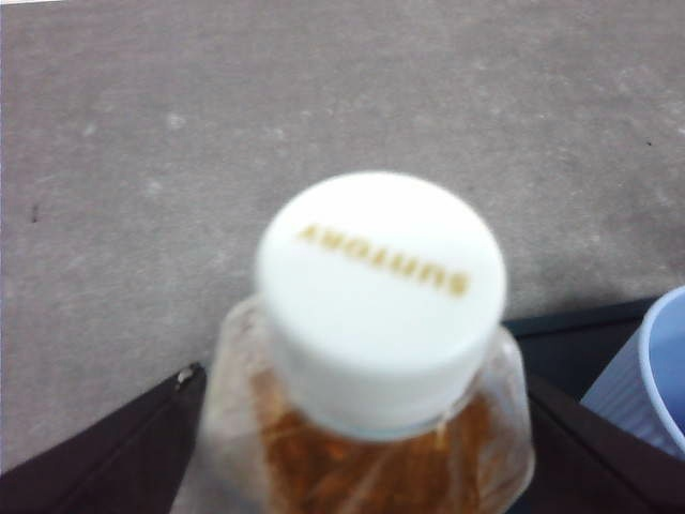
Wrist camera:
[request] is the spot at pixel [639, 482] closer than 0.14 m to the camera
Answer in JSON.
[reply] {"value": true}
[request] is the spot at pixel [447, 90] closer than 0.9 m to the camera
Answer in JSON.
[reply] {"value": true}
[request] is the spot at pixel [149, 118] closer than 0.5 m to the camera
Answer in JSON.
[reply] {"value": true}
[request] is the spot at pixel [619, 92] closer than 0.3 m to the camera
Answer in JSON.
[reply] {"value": false}
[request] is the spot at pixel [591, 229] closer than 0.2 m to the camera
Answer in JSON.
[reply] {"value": false}
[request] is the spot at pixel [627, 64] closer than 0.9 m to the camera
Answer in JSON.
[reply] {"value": true}
